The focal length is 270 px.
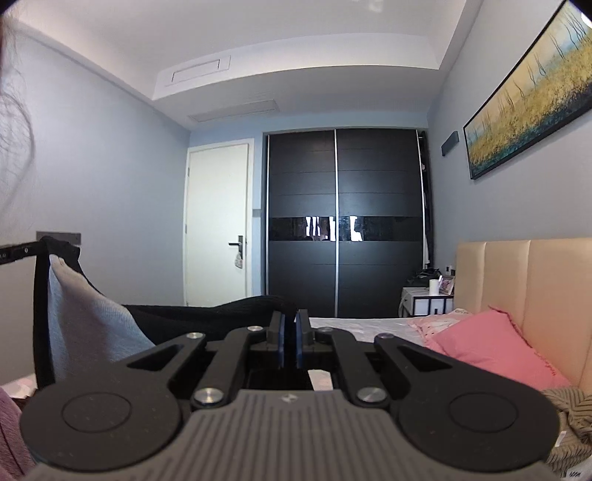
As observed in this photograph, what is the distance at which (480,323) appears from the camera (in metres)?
0.990

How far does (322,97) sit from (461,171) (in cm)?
146.7

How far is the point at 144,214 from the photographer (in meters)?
2.393

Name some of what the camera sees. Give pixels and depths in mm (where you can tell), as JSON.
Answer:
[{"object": "striped olive garment", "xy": [569, 414]}, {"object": "dark sliding wardrobe", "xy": [344, 222], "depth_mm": 2780}]

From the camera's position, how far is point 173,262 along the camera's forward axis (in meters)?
2.863

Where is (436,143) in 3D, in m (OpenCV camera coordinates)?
(1.410, -1.031, 2.335)

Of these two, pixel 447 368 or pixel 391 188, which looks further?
pixel 391 188

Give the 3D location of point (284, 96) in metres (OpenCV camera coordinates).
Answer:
(-0.080, -1.458, 2.393)

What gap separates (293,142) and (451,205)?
69.08 inches

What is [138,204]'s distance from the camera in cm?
229.9

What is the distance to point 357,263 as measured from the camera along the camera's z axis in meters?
2.744

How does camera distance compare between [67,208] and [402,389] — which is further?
[67,208]

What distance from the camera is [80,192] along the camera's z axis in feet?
5.335

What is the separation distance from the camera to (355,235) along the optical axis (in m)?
2.755

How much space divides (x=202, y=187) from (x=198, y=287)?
3.739 ft

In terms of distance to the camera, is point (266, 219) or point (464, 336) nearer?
point (464, 336)

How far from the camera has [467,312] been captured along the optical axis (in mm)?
1485

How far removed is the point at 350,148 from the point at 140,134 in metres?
2.147
